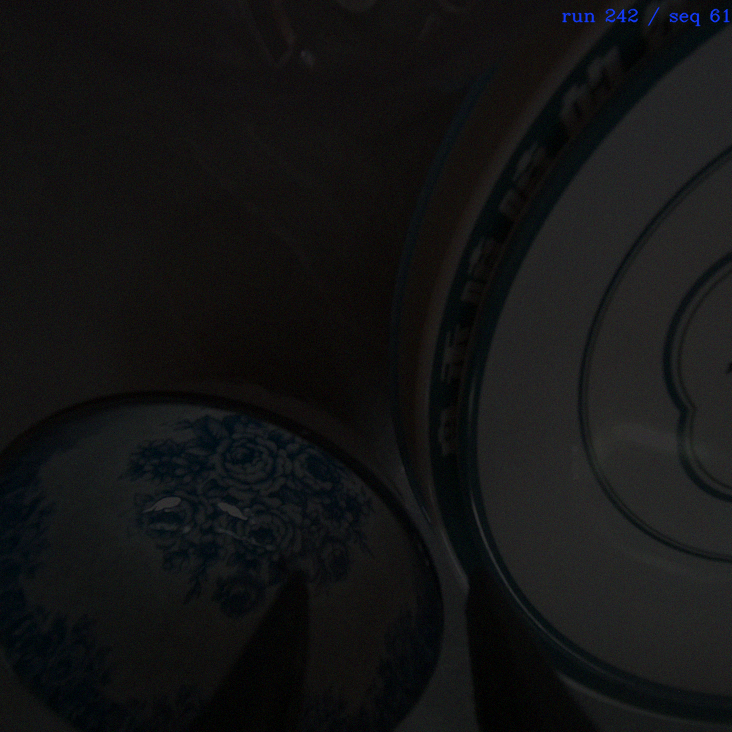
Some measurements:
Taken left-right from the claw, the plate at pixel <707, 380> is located 8.3 cm to the right.
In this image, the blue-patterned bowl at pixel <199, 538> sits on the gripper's left.
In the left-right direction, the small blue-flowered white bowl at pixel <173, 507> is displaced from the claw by 7.4 cm to the left.
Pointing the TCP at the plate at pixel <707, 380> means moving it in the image up.
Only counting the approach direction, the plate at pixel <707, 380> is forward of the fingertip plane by 2.9 cm.
